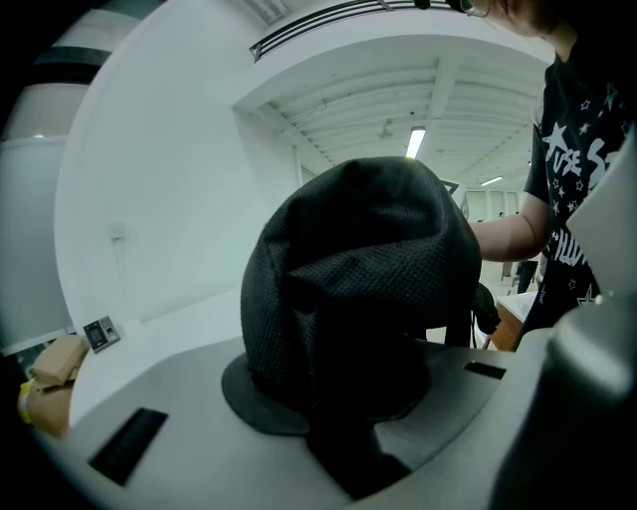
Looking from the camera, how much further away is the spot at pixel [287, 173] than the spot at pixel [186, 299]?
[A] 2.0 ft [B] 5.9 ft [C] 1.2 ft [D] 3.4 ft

[D] 3.4 ft

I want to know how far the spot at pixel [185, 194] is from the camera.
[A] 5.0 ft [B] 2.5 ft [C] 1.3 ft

[B] 2.5 ft

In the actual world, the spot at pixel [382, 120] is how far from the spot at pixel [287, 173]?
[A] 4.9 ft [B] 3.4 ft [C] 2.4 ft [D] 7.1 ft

[A] 4.9 ft

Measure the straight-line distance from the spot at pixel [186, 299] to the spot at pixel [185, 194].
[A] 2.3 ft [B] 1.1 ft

[A] 2.3 ft

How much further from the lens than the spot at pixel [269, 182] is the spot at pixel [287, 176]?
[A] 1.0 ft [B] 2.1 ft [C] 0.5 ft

[A] 1.0 ft

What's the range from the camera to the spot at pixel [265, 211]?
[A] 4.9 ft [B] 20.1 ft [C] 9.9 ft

[A] 4.9 ft

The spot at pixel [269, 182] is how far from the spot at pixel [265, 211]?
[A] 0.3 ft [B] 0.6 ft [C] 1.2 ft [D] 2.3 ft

[C] 1.2 ft

